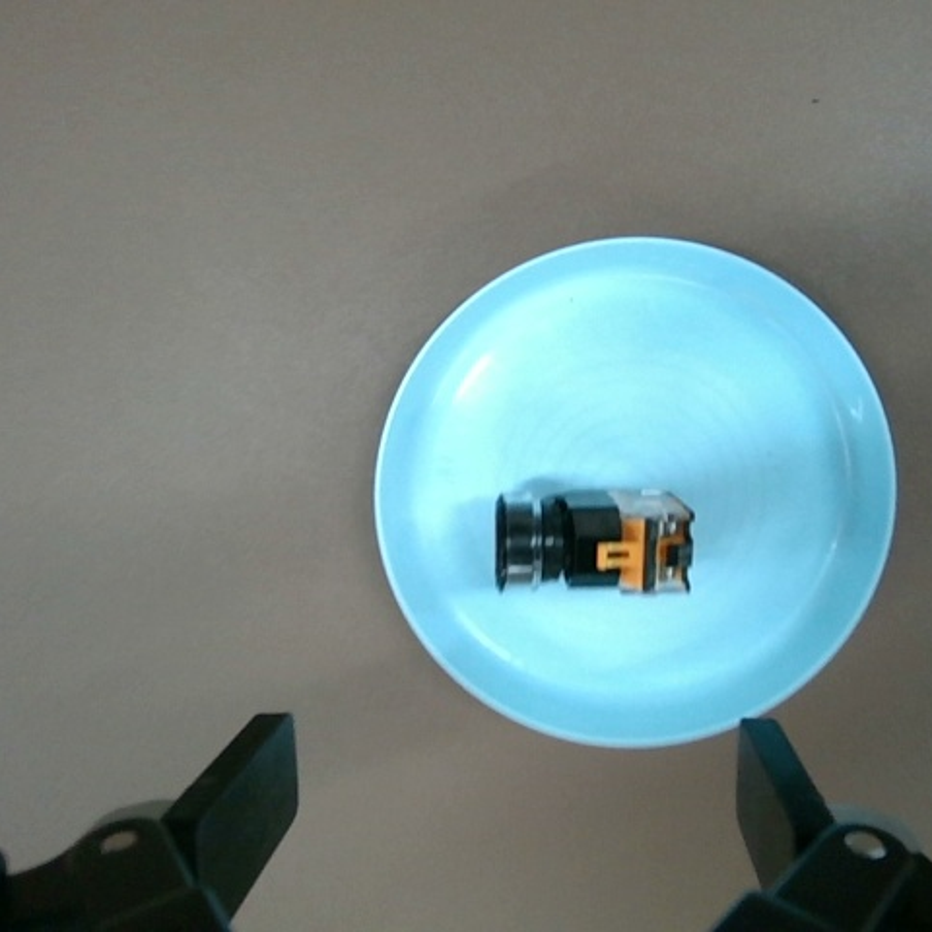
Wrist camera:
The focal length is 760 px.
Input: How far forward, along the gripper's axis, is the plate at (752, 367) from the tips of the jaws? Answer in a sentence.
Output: The gripper's remaining advance to be level with the plate at (752, 367) is 11.7 centimetres.
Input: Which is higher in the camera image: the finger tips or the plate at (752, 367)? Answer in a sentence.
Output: The plate at (752, 367) is higher in the camera image.
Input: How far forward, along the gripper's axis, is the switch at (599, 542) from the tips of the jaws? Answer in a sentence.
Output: The gripper's remaining advance to be level with the switch at (599, 542) is 8.8 centimetres.
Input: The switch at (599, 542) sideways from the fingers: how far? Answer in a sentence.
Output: To line the gripper up with the switch at (599, 542), it needs to move 2.2 centimetres right.
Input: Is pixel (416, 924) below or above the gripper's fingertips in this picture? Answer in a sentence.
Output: Pixel (416, 924) appears below the gripper's fingertips in the picture.
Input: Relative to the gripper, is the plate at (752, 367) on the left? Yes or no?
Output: no
